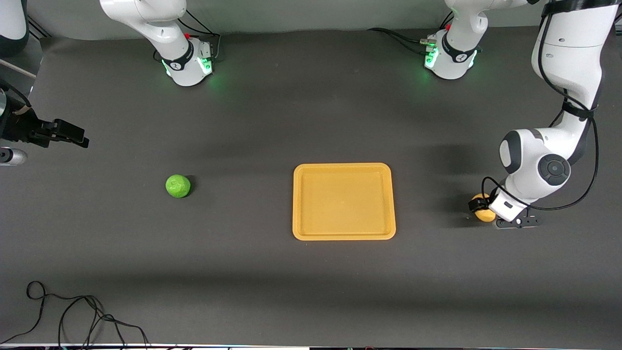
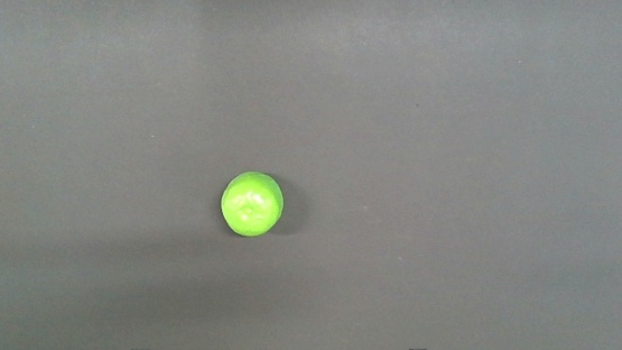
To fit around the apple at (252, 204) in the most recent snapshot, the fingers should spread 7.9 cm.
